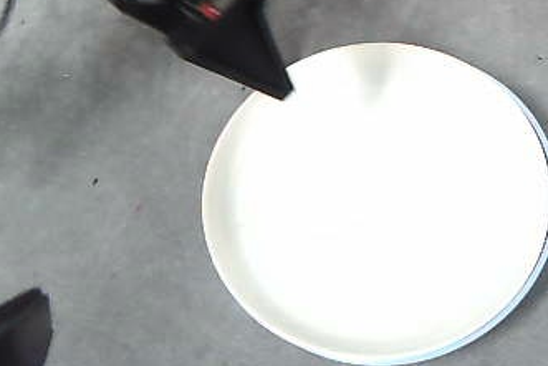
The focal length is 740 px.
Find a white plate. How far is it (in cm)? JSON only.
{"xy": [379, 204], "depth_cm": 46.0}
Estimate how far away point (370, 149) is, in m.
0.48
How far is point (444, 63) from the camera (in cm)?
47.2
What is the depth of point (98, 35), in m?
0.58
